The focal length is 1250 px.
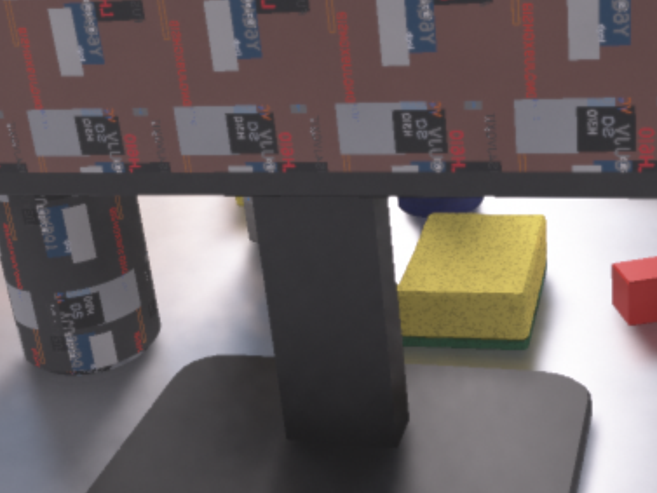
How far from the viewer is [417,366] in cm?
65.2

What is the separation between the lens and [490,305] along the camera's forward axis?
669 mm

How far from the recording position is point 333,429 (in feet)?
1.938

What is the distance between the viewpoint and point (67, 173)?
1.839ft

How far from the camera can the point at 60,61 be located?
0.536 meters

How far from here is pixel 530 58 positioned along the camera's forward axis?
0.479 metres

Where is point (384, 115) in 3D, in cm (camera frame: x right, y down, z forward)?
(2.2, -5.2, 50.5)

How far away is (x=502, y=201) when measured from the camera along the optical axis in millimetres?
865

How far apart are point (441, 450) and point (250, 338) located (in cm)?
17.6

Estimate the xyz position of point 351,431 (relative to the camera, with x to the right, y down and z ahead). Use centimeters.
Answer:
(1.1, 8.7, 58.8)

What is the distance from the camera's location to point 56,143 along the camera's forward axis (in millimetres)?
555

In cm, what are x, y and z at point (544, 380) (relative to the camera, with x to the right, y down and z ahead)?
(10.7, 6.7, 62.7)

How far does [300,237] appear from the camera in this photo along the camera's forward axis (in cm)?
55.2
